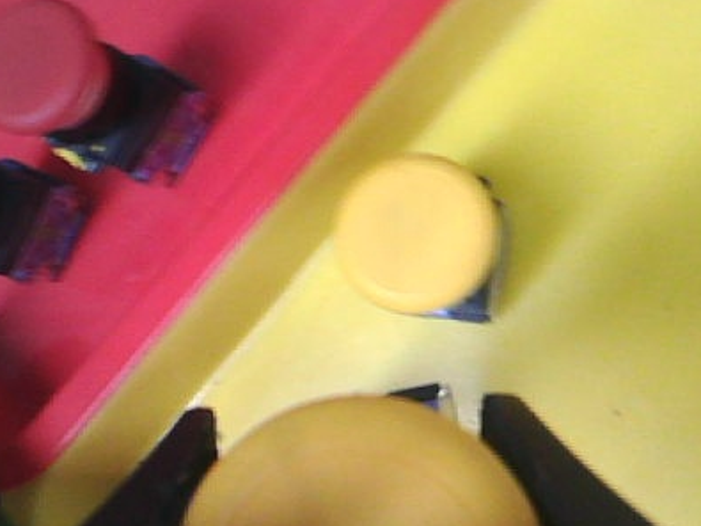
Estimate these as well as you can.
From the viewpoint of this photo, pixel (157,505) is nine centimetres away.
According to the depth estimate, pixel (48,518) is twenty-six centimetres from the camera.
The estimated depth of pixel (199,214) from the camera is twenty-nine centimetres.
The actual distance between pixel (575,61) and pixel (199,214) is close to thirteen centimetres.
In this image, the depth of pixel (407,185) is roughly twenty centimetres.
